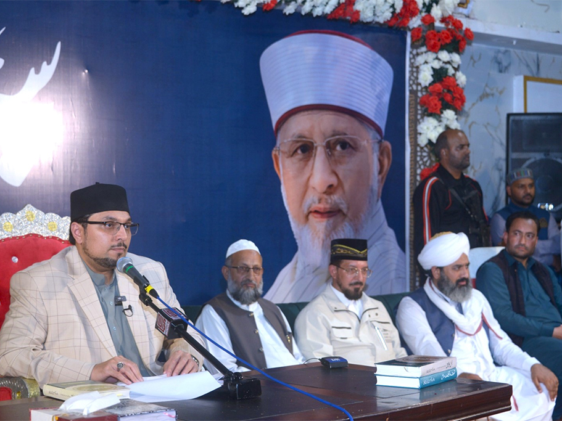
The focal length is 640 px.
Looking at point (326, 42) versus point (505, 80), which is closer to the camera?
point (326, 42)

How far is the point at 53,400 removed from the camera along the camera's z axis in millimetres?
1955

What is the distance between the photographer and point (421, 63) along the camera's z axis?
5.33 metres

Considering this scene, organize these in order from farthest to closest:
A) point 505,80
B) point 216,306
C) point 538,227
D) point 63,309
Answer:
1. point 505,80
2. point 538,227
3. point 216,306
4. point 63,309

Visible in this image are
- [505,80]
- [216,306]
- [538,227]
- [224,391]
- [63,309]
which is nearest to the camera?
[224,391]

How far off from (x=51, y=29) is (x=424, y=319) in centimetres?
287

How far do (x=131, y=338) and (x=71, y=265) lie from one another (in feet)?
1.42

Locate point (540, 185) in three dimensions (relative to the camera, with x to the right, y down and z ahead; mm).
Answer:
(2368, -231, 5880)

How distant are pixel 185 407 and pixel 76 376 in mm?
781

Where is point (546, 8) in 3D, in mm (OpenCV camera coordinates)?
(2616, -1991, 6347)

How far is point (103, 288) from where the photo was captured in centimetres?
299

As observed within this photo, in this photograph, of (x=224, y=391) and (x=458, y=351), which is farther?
(x=458, y=351)

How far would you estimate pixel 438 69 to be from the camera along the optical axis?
17.5 feet

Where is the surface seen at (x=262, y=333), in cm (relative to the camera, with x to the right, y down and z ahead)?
(-11, 70, 366)

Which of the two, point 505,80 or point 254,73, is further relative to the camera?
point 505,80

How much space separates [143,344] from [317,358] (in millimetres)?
890

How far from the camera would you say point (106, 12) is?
4.02 metres

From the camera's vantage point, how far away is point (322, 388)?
2.21 m

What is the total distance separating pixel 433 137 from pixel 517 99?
1.62m

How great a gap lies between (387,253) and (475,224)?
74 cm

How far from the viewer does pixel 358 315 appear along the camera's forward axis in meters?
3.90

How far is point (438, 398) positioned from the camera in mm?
2029

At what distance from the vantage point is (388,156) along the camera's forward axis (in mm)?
5189
